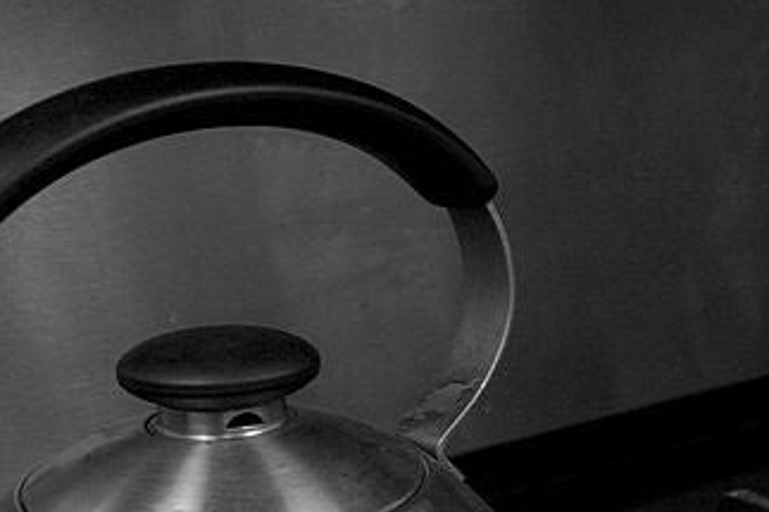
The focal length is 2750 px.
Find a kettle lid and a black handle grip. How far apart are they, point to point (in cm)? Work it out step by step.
Kettle lid: pixel (220, 453), depth ≈ 69.1 cm
Black handle grip: pixel (144, 120), depth ≈ 65.7 cm
Gap across the image ≈ 7.9 cm
Depth gap = 69.1 - 65.7 = 3.4 cm
Straight-line distance = √(gap across the image² + depth gap²) = √(7.9² + 3.4²) = 8.6 cm
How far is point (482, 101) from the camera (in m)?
1.068
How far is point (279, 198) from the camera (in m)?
1.015
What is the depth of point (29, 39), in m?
0.924
